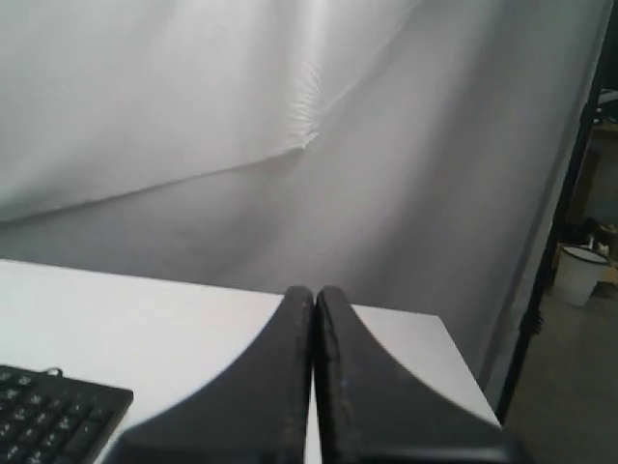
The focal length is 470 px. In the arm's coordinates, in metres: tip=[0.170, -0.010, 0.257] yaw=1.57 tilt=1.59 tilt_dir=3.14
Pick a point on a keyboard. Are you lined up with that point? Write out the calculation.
Keyboard: pixel (56, 420)
Where the gripper would land if lowered vertically: below the picture
Offset right in the picture ≈ -0.174 m
Offset up in the picture ≈ 0.224 m
Picture right, in the arm's axes = (cos(yaw), sin(yaw)) = (cos(1.57), sin(1.57)) = (0.001, 1.000)
Picture up, in the arm's axes = (-sin(yaw), cos(yaw)) = (-1.000, 0.001)
Move = offset right × picture right + offset up × picture up = -0.174 × (0.001, 1.000) + 0.224 × (-1.000, 0.001) = (-0.224, -0.174) m
Target = tip + move = (0.170, -0.010) + (-0.224, -0.174) = (-0.054, -0.184) m
Distance to move = √((-0.224)² + (-0.174)²) = 0.284 m
Lined up (within 0.02 m)? 0.284 ≥ 0.02, so no
